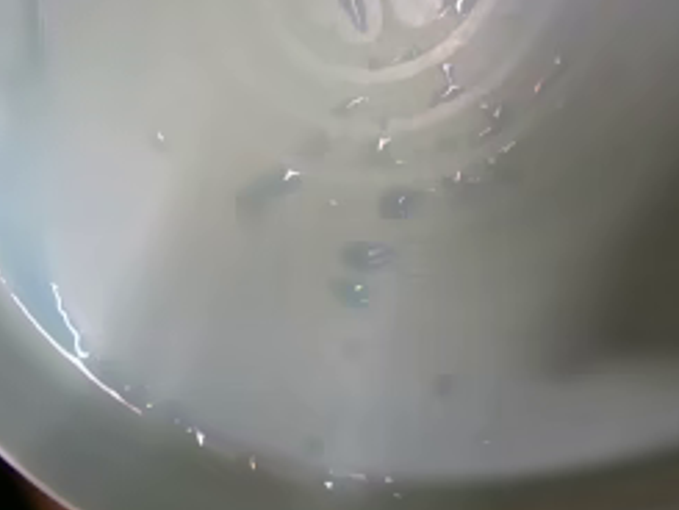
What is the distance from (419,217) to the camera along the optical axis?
0.447 ft

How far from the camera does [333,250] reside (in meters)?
0.14

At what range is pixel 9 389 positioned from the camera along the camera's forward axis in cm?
14.5

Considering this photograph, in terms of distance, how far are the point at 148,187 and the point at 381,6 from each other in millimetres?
44

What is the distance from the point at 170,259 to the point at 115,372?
0.02 m

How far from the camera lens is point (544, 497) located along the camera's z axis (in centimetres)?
13.9

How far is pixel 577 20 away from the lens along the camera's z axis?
0.13 metres

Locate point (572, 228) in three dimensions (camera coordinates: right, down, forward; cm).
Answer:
(3.0, -0.3, 13.2)

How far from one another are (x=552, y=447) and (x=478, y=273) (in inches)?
1.10

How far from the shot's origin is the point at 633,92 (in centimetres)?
12.8

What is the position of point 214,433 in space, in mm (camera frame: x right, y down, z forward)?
(-21, 30, 150)

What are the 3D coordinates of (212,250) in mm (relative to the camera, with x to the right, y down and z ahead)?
(-21, -1, 144)

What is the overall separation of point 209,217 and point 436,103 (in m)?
0.04

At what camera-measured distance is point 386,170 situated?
0.14 m

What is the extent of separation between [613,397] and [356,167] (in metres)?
0.05

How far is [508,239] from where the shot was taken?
13.4 cm

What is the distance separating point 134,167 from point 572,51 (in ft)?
0.21

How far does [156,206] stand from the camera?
0.14m
